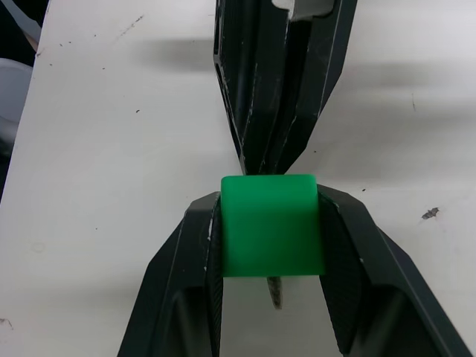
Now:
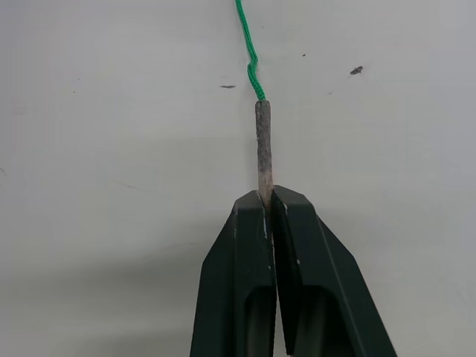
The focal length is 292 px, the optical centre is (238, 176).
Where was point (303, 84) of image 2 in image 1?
hidden
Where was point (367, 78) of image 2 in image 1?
[442, 223]
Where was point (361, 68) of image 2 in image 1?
[437, 210]
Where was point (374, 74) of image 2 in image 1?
[453, 216]
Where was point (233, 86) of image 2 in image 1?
hidden
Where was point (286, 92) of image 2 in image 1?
hidden
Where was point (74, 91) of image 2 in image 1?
[96, 221]
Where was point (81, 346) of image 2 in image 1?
out of view
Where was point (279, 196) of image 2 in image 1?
on the gripper
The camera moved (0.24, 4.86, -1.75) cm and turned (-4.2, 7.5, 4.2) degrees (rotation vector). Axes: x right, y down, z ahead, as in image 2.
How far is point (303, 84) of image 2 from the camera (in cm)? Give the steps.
Match in image 1: hidden, so can't triangulate
Depth by eye ≈ 12.7 cm
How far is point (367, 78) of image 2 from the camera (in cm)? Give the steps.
Match in image 1: (442, 223)
Lens distortion: small
With the camera's turn undone = (442, 223) rotated by (4.2, -7.5, -4.2) degrees = (390, 186)
Parallax in y = 186 - 78 = 108 px
Pixels from centre = 186 - 176 = 10 px
Depth = (focal length * move down - pixels from centre * move ahead) / parallax = (292 * 4.86 - 10 * (-1.75)) / 108 = (1419.12 - (-17.5)) / 108 = 1436.62 / 108 = 13.3 cm
